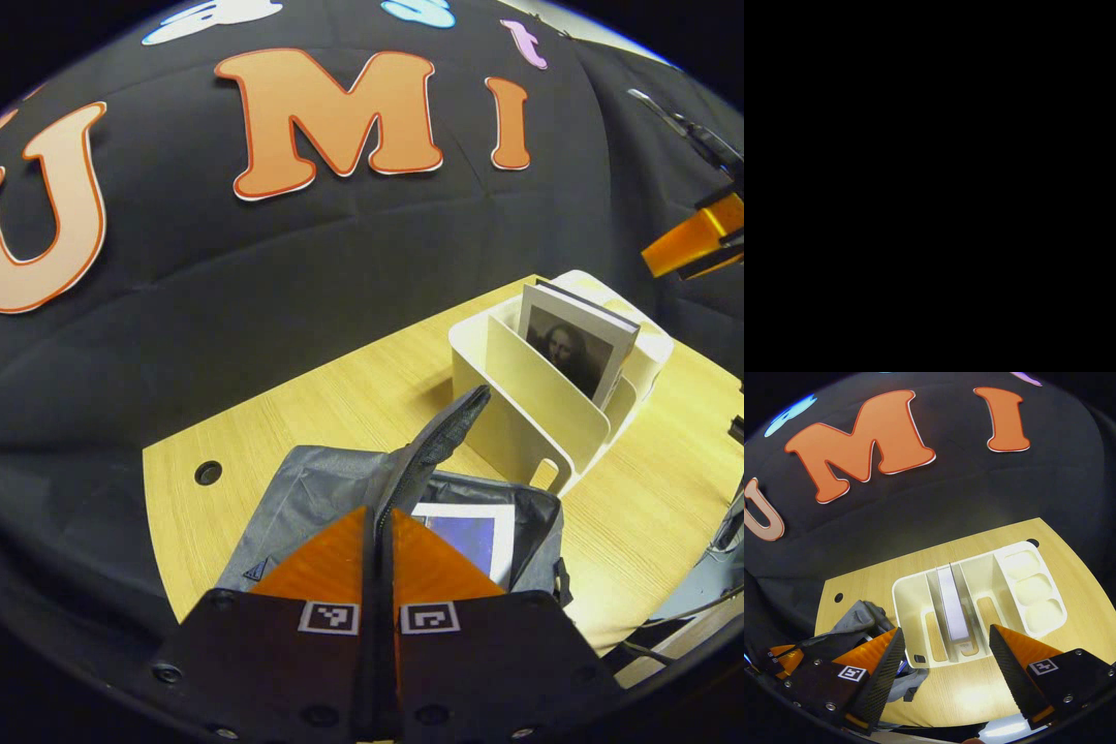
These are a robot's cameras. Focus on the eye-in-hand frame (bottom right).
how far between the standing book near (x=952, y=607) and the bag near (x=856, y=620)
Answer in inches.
Close to 14.2 inches.

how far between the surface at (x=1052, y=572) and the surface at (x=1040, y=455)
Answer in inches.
Close to 17.2 inches.

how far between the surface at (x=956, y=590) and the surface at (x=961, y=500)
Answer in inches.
Close to 13.9 inches.

